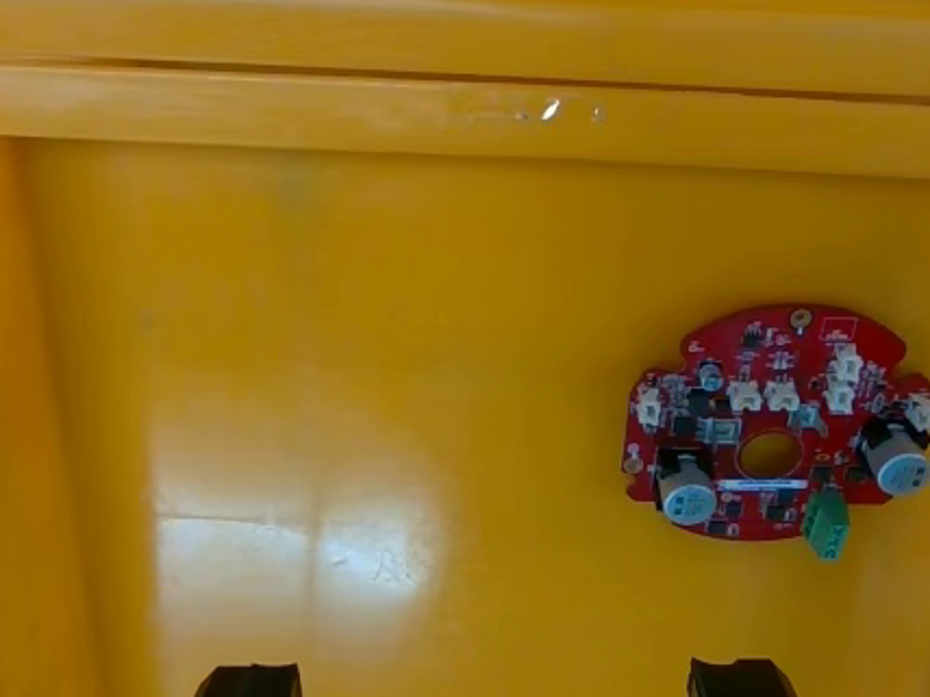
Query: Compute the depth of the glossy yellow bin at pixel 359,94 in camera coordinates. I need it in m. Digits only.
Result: 0.173
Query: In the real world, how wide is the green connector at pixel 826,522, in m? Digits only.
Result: 0.015
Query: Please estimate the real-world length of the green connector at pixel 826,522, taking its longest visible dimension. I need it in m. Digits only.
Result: 0.022
